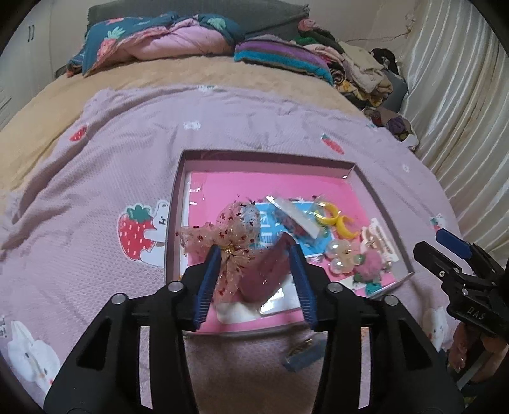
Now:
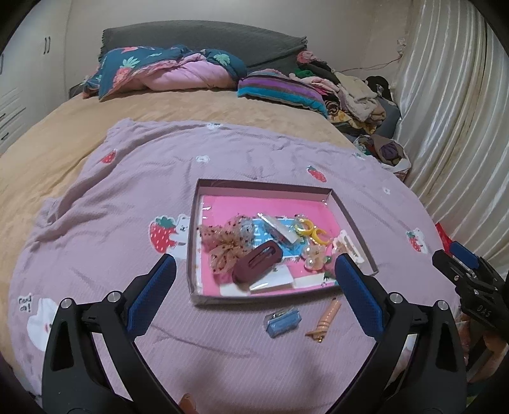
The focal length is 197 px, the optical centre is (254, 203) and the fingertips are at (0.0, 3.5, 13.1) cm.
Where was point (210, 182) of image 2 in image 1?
[200, 153]
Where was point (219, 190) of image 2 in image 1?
[212, 164]
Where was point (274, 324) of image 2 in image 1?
[297, 362]
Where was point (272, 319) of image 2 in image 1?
[293, 355]
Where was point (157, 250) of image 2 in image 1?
[128, 256]
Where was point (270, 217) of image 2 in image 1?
[282, 200]
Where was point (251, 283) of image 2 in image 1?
[263, 302]
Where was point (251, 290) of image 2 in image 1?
[264, 314]
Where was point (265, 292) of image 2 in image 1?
[283, 315]
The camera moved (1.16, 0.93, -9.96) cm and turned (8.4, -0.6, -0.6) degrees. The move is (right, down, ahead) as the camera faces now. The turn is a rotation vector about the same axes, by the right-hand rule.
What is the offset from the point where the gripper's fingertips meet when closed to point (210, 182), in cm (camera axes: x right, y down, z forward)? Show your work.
Match in image 1: (200, 153)
Lens distortion: small
Corrected for the turn = (200, 153) rotated by (-8.4, 0.6, 0.6) degrees = (204, 182)
Parallax in x = 204 − 210 = -6 px, too small to triangulate
Depth ≈ 37.0 cm
Right of the camera ≈ -8.4 cm
Down from the camera ≈ -4.1 cm
From the fingertips = (right, down, depth) − fingertips = (-8.4, -4.1, 37.0) − (0.0, 3.5, 13.1) = (-8.4, -7.6, 23.9) cm
Is that point where the fingertips would close? no
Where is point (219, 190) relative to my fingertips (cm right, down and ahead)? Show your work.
Match in image 1: (212, 164)
Lens distortion: small
Corrected for the turn = (212, 164) rotated by (-8.4, 0.6, 0.6) degrees = (215, 193)
Parallax in x = 215 − 219 = -4 px, too small to triangulate
Depth ≈ 38.3 cm
Right of the camera = (x − centre x) × depth ÷ focal length = (219 − 254) × 38.3 ÷ 197 = -6.8 cm
Down from the camera = (y − centre y) × depth ÷ focal length = (190 − 203) × 38.3 ÷ 197 = -2.5 cm
From the fingertips = (right, down, depth) − fingertips = (-6.8, -2.5, 38.3) − (0.0, 3.5, 13.1) = (-6.8, -6.0, 25.2) cm
Is that point where the fingertips would close? no
